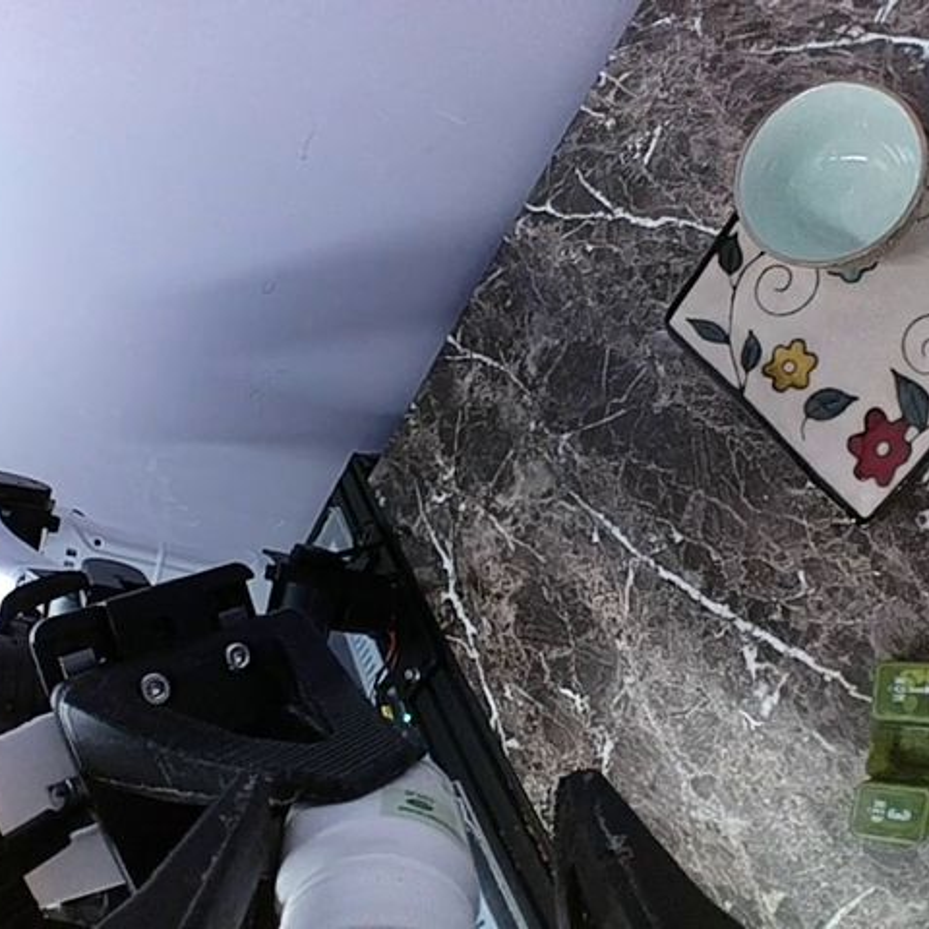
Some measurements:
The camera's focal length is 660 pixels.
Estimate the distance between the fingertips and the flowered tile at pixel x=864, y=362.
~35.0 cm.

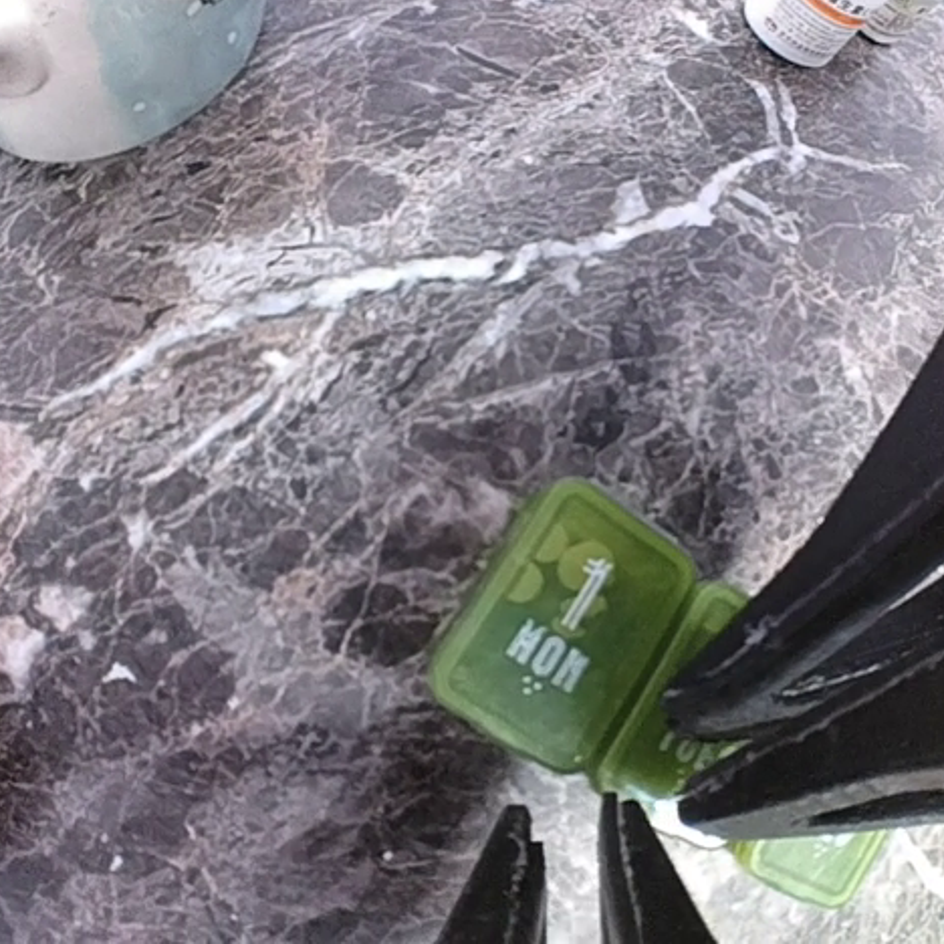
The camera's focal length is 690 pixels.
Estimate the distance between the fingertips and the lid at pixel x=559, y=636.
~3.0 cm.

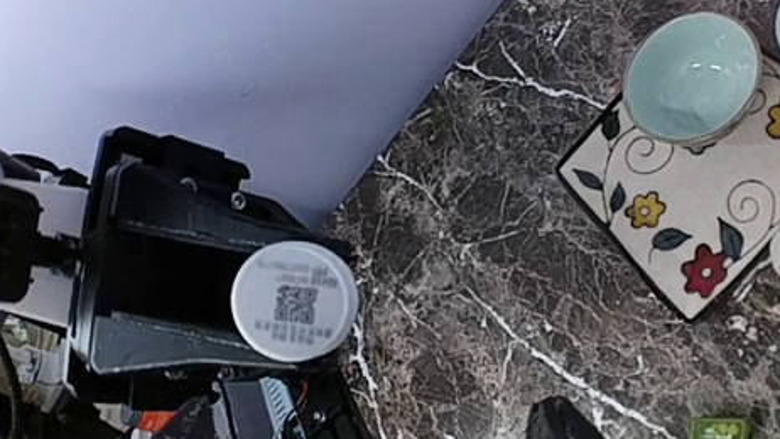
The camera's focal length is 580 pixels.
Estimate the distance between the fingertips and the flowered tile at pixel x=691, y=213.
~40.8 cm.

